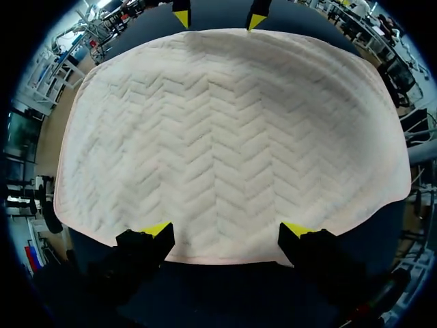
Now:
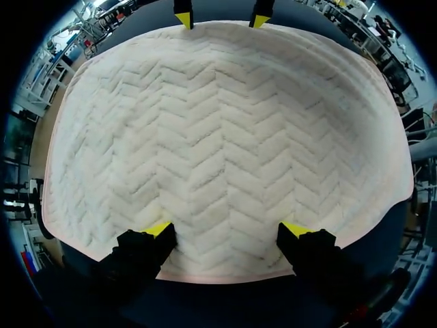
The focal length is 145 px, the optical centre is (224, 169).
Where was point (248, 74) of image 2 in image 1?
[236, 83]
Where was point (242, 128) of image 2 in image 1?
[228, 131]
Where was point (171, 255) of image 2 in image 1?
hidden
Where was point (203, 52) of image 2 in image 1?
[198, 64]
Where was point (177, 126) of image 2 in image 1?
[176, 129]
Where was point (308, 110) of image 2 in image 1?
[291, 113]
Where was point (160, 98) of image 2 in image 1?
[162, 106]
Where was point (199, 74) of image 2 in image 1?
[194, 84]
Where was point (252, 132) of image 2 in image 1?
[236, 134]
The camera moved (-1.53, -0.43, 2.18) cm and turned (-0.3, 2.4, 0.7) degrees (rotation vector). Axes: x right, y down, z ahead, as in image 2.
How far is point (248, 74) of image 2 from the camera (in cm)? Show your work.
Match in image 1: (236, 83)
Lens distortion: too large to triangulate
Estimated depth ≈ 10.6 cm
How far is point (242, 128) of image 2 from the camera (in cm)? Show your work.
Match in image 1: (228, 131)
Lens distortion: small
With the camera's turn undone = (228, 131) rotated by (0.3, -2.4, -0.7) degrees = (221, 130)
Disparity in x = 221 − 242 = -21 px
Pixels from centre = 221 − 224 = -3 px
Depth = (focal length × move right − pixels from centre × move ahead) / disparity = (145 × (-1.53) − (-3) × 2.18) / (-21) = (-221.85 − (-6.54)) / (-21) = -215.31 / (-21) = 10.3 cm
